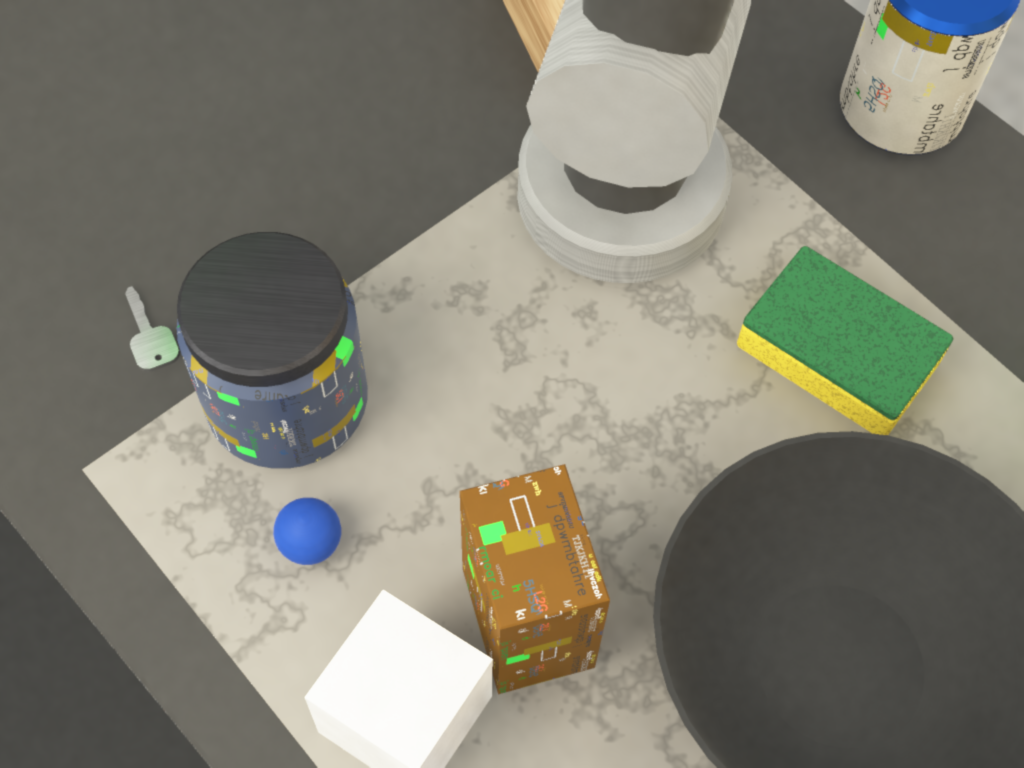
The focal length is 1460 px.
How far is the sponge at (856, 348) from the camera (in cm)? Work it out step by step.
Physical size: about 9.5 cm
Opposite edges: (766, 290), (920, 389)
Size in pixels = sqrt((920 - 766)^2 + (389 - 290)^2) = 183 px
Depth = focal length * physical size / size in pixels = 1460 * 9.5 / 183 = 75.8 cm
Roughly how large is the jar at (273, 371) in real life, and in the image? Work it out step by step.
Physical size: about 12.2 cm
Opposite edges: (252, 233), (288, 468)
Size in pixels = sqrt((288 - 252)^2 + (468 - 233)^2) = 238 px
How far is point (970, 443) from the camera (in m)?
0.761
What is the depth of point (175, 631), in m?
0.708
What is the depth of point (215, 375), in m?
0.672
